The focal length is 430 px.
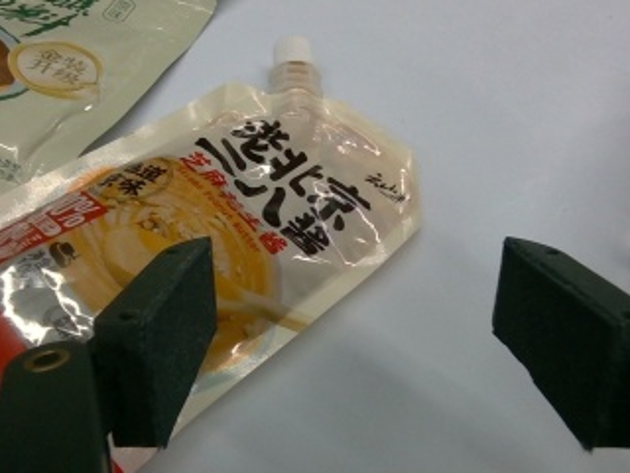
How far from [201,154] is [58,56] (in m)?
0.071

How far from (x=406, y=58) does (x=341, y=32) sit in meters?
0.035

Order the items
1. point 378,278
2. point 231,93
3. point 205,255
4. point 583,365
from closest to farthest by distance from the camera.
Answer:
point 583,365, point 205,255, point 378,278, point 231,93

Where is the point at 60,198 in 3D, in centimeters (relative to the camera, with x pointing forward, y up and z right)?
(13.3, 1.2, -7.9)

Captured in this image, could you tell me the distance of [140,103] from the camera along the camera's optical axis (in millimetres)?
166

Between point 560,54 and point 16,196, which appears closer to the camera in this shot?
point 16,196

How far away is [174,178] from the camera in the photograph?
137 millimetres

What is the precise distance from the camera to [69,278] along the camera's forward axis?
0.116 m

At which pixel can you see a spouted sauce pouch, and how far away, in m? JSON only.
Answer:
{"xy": [245, 225], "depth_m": 0.136}

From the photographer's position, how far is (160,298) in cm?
7.0

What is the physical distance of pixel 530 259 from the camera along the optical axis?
3.39 inches

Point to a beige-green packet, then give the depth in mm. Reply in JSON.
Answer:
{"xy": [12, 67], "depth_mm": 148}

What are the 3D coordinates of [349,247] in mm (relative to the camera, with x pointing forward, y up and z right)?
(147, -4, 12)

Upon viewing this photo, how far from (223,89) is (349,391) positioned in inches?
5.00

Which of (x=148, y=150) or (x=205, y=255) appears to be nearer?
(x=205, y=255)

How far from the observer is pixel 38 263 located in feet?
0.381

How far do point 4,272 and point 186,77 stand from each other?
103mm

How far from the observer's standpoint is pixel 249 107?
0.170m

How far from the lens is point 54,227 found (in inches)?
4.80
